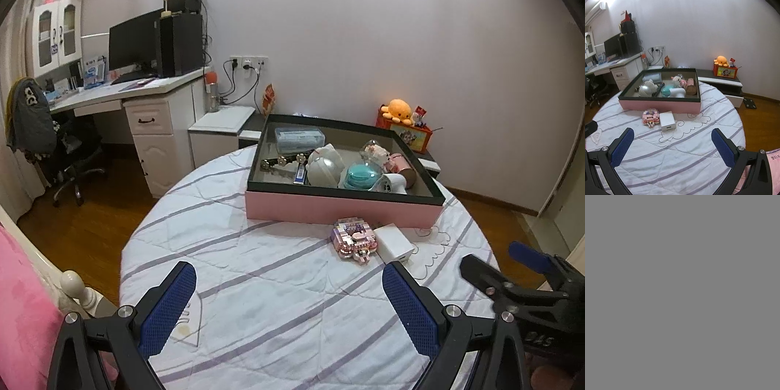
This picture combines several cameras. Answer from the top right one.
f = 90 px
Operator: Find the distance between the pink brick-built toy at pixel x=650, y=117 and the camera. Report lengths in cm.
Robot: About 24.5 cm
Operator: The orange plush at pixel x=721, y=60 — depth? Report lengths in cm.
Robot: About 105.7 cm
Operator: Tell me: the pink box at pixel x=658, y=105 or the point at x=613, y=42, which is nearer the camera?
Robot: The pink box at pixel x=658, y=105
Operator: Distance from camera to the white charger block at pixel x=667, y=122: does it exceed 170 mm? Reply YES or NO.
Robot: YES
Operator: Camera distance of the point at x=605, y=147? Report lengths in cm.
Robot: About 5.2 cm
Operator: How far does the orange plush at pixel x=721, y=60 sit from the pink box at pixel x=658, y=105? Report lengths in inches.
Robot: About 43.3 in
